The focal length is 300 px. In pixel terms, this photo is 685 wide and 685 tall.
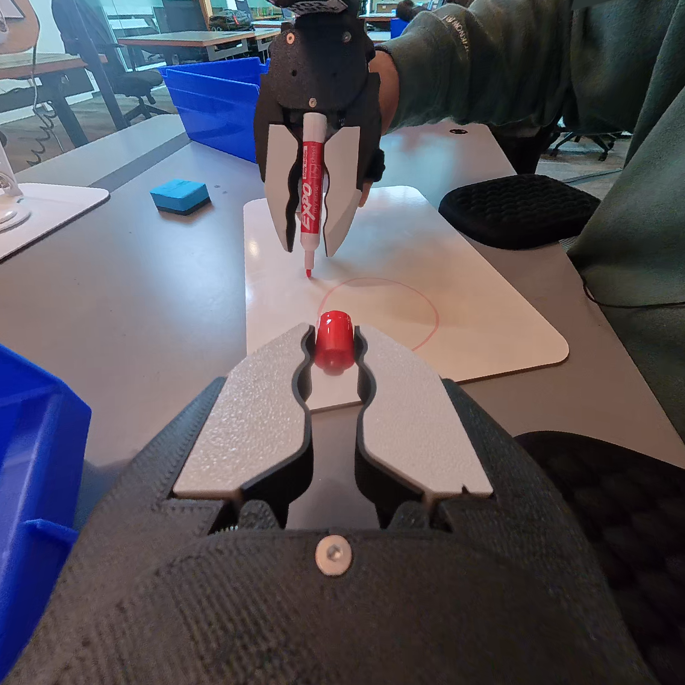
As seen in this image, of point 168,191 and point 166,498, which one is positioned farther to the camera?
point 168,191

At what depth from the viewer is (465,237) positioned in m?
0.34

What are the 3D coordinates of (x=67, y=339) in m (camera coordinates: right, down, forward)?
(-0.209, -0.002, 0.225)

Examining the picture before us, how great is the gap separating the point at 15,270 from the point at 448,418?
1.340 feet

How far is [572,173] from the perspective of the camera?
2.49 m

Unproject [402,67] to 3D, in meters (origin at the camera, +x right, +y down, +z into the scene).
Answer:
(0.049, -0.228, 0.257)

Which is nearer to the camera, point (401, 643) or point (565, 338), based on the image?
point (401, 643)

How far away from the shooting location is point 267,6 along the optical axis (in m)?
4.67

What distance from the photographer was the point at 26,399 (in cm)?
13.1

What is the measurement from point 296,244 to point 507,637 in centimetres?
32.0

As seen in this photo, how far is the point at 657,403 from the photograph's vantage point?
19.4cm

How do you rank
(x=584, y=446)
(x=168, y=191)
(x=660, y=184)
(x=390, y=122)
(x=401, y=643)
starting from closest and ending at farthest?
(x=401, y=643)
(x=584, y=446)
(x=660, y=184)
(x=390, y=122)
(x=168, y=191)

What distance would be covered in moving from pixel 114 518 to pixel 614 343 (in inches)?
11.83

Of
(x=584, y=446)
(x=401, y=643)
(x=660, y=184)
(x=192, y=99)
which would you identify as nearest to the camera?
(x=401, y=643)

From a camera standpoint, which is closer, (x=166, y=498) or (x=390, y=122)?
(x=166, y=498)

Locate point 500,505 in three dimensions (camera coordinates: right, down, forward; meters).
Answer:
(0.032, 0.033, 0.061)

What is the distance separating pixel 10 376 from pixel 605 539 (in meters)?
0.26

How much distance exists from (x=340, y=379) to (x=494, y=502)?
144 millimetres

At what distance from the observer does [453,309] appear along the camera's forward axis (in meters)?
0.25

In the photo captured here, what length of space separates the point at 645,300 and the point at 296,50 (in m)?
0.30

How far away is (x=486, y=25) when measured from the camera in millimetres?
272

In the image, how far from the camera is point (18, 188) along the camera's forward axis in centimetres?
38.4

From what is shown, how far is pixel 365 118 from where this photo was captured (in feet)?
0.72
